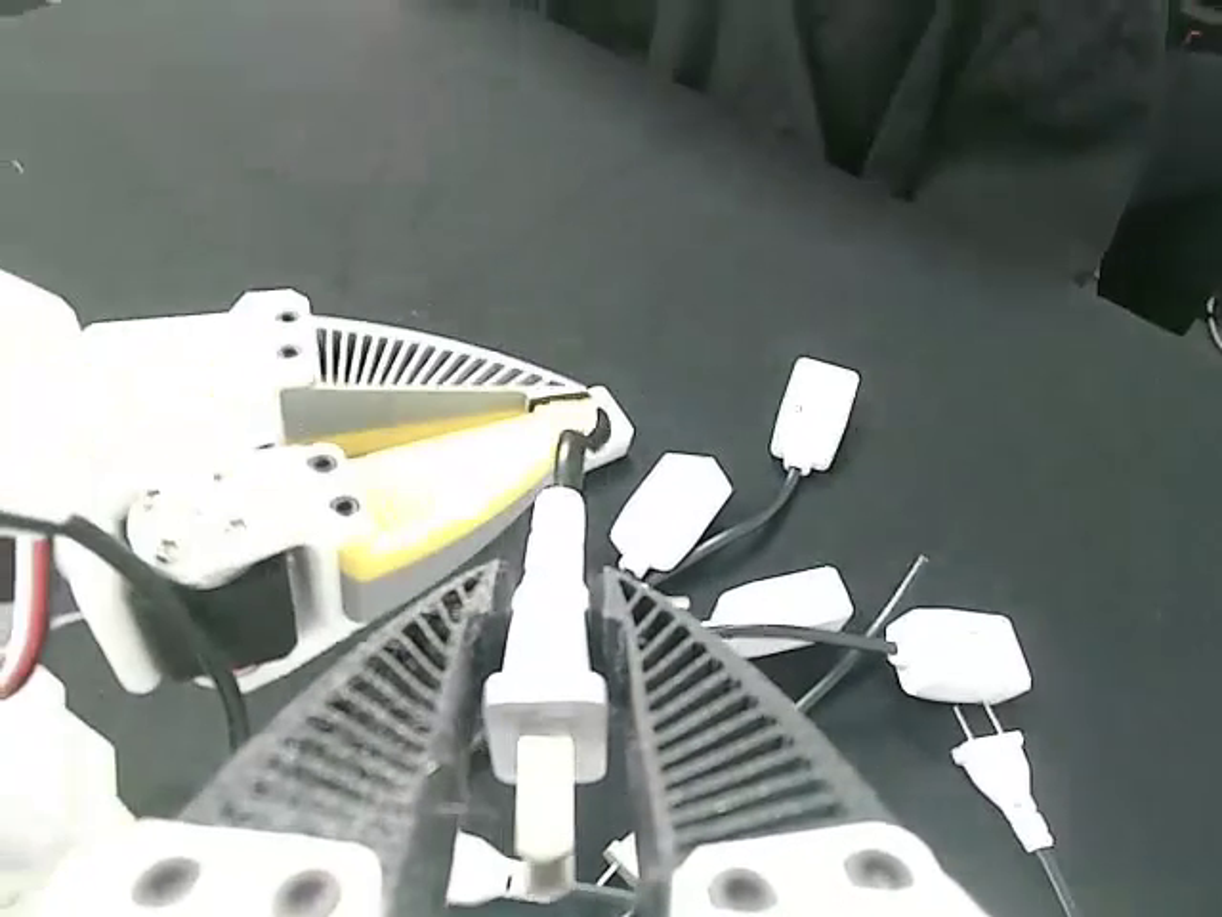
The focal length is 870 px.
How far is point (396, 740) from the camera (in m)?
0.091
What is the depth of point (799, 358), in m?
0.414
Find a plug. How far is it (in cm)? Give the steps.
Position in the image: (821, 392)
Edge pixels: (782, 407), (845, 428)
Apparent size = √((845 - 782)² + (428 - 407)²) = 66 px
Real size ≈ 2.9 cm
Distance = focal length × real size / apparent size = 870 × 2.9 / 66 = 38.2 cm
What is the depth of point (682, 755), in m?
0.090
